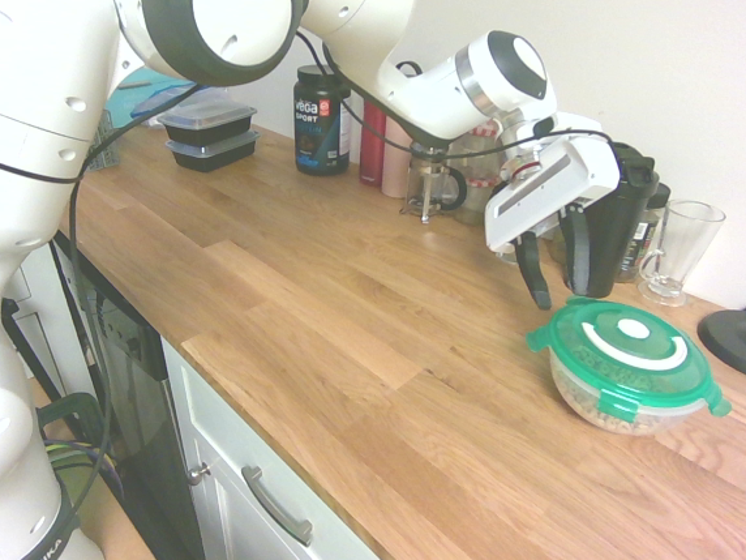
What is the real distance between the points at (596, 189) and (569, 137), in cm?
6.5
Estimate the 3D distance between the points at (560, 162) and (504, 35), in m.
0.161
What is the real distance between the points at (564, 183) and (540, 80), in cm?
13.0
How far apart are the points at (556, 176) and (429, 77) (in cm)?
20.0
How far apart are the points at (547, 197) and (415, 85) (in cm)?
21.8
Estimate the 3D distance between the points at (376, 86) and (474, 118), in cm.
13.8
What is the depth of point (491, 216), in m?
0.701
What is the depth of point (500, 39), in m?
0.588
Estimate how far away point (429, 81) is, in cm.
64.6
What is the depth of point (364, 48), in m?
0.499
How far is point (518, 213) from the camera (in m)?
0.646
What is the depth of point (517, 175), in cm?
63.8
